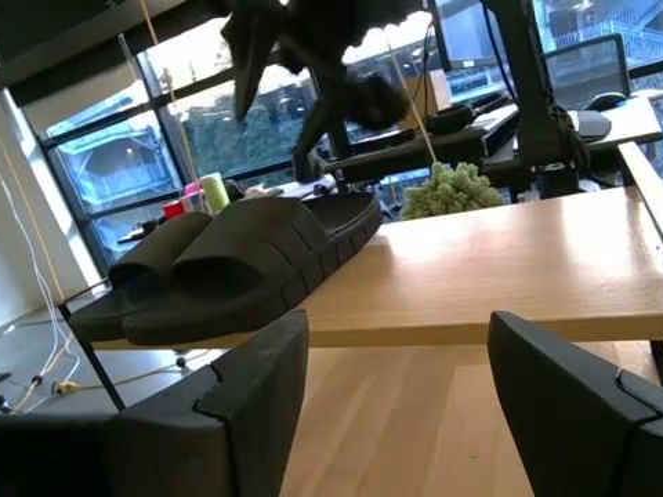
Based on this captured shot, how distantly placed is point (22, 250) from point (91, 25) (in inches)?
80.10

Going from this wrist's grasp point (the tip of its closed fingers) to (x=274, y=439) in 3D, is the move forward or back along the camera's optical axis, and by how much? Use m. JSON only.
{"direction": "back", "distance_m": 0.029}

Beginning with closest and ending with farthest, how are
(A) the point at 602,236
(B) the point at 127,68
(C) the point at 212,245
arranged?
(A) the point at 602,236 < (C) the point at 212,245 < (B) the point at 127,68

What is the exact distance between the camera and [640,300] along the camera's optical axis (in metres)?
0.185

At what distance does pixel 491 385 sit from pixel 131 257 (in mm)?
315

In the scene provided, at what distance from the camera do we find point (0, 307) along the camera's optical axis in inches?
158.55

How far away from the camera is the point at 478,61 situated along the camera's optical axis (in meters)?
1.011

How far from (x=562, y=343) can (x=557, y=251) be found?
0.195 m

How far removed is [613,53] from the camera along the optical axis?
7.651ft

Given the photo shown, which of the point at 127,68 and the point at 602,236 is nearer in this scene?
the point at 602,236

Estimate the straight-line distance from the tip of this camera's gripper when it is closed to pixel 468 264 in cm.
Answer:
17.7

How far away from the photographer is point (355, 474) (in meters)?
0.337

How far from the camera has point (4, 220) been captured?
4.018 meters

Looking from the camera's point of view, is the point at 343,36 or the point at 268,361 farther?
the point at 343,36

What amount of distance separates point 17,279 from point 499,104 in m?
4.370

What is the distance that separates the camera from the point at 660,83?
257.8 cm

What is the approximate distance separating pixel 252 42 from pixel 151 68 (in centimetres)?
377.3

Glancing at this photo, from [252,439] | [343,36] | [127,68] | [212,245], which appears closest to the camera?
[252,439]

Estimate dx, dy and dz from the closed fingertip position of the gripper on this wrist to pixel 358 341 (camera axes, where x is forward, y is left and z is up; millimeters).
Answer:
(115, 4, -26)

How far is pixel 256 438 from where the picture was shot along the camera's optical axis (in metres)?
0.069

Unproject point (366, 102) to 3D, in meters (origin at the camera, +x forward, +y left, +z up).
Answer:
(0.362, -0.029, 0.118)

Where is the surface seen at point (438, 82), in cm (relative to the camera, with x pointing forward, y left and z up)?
(126.2, -30.7, 47.5)

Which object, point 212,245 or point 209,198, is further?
point 209,198

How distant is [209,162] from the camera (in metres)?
3.699

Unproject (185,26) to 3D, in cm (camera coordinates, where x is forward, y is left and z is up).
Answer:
(341.6, 108.2, 165.5)

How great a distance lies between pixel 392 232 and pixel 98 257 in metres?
4.589

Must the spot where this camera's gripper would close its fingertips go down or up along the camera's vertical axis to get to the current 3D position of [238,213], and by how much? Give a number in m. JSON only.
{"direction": "up", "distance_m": 0.045}
